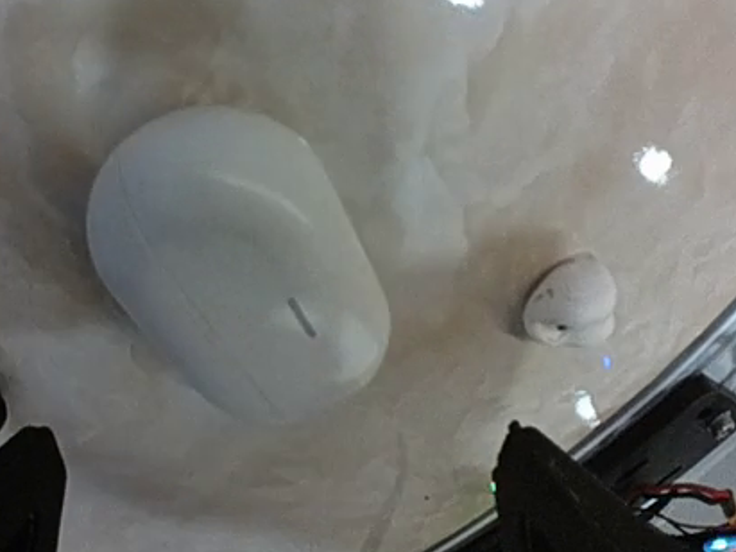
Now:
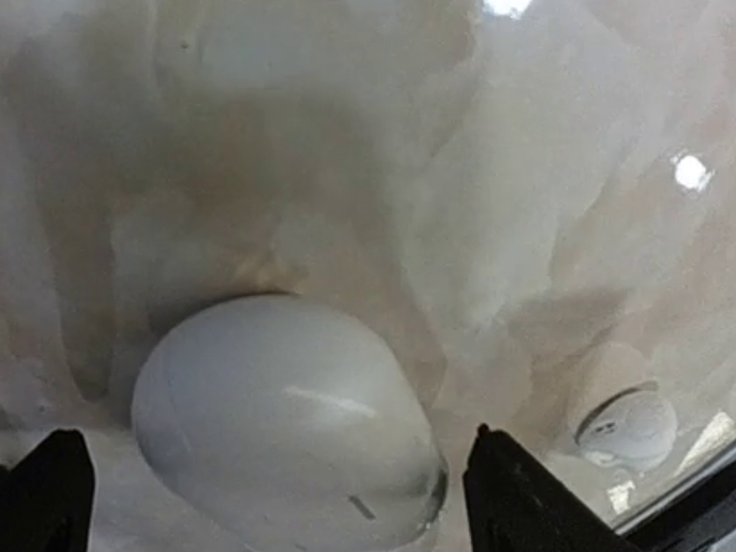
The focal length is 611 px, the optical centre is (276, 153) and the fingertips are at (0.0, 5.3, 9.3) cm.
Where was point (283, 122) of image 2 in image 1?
out of view
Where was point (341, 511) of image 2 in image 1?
[283, 323]
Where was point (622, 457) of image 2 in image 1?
[567, 329]
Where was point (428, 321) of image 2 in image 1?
[358, 151]
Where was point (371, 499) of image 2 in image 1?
[309, 306]
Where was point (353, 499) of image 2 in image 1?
[291, 302]
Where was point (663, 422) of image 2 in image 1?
[602, 283]
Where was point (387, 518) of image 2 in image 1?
[328, 337]
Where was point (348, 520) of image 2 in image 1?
[291, 339]
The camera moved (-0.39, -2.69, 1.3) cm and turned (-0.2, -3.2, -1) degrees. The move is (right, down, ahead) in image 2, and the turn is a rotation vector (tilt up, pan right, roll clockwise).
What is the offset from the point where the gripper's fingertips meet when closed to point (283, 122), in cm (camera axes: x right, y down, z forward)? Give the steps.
Match in image 1: out of view, so can't triangulate
Depth by eye ≈ 7.3 cm
Right of the camera = (x - centre x) * depth / focal length = (283 - 276) * 7.3 / 611 = 0.1 cm
Down from the camera = (y - centre y) * depth / focal length = (122 - 153) * 7.3 / 611 = -0.4 cm
Offset = (right, down, depth) - fingertips = (0.1, -0.4, 7.3) - (0.0, 5.3, 9.3) = (0.1, -5.7, -2.0) cm
Between the fingers? no
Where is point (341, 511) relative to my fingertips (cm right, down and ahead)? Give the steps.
Match in image 1: (283, 323)
Lens distortion: too large to triangulate
Depth by eye ≈ 7.7 cm
Right of the camera ≈ 0.9 cm
Down from the camera ≈ 5.1 cm
Offset = (right, down, depth) - fingertips = (0.9, 5.1, 7.7) - (0.0, 5.3, 9.3) = (0.9, -0.2, -1.6) cm
Between the fingers? yes
